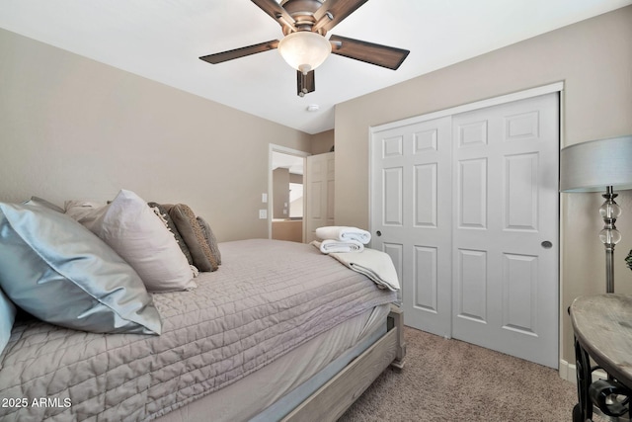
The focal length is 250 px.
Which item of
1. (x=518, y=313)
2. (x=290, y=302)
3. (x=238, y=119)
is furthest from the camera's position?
(x=238, y=119)

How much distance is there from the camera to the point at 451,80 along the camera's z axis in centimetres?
219

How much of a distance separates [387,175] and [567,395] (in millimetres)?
2019

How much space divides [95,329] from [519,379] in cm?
236

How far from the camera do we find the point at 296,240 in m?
5.22

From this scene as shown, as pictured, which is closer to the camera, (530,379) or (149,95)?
(530,379)

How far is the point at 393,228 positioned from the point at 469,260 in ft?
2.35

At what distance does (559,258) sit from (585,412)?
139 cm

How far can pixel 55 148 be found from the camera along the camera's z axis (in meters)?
1.91

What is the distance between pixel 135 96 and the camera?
228 cm

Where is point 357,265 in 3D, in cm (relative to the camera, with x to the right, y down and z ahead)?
(25, 33, 150)

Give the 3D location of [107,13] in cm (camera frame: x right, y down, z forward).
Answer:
(-133, -126, 159)

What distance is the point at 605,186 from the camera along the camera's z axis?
1312 mm

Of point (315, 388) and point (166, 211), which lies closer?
point (315, 388)

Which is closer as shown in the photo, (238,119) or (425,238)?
(425,238)

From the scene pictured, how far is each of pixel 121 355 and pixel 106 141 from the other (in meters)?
2.20

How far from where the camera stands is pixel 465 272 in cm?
216

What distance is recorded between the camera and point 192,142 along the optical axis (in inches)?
105

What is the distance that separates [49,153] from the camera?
1889mm

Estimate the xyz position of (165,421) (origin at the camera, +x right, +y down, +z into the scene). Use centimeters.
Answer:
(-42, 59, 70)

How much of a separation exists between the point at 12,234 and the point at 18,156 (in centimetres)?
189

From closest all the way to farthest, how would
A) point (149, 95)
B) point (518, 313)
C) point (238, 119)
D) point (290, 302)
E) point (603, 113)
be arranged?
1. point (290, 302)
2. point (603, 113)
3. point (518, 313)
4. point (149, 95)
5. point (238, 119)

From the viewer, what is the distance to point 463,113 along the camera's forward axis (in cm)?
216
